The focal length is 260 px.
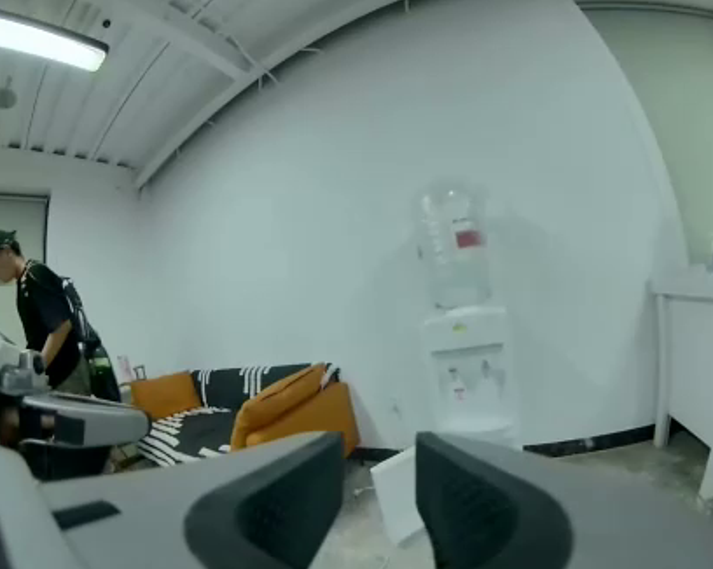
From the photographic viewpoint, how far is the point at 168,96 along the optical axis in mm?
1867

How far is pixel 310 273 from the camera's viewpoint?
1.571m

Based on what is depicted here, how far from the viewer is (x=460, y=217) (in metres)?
0.869

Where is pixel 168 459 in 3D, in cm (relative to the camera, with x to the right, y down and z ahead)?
(-117.8, 105.3, 124.4)

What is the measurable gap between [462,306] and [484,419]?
1.364 feet

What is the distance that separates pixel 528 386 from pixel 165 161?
382.2cm

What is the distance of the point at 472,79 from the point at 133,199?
3652 mm

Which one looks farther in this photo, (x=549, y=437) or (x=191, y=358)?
(x=191, y=358)

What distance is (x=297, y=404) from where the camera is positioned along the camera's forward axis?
1.127 meters

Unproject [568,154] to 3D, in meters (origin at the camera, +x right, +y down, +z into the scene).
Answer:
(0.939, -0.606, 0.927)

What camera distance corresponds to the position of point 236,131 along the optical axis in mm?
1949

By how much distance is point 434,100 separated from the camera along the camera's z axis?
1211 millimetres

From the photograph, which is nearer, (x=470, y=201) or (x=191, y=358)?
(x=470, y=201)

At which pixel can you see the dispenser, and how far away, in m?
(462, 320), 0.815 m

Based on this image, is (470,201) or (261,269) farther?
(261,269)

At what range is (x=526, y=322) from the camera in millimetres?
1032

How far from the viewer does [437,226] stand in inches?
36.06

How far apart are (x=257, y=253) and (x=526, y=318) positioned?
1658 millimetres
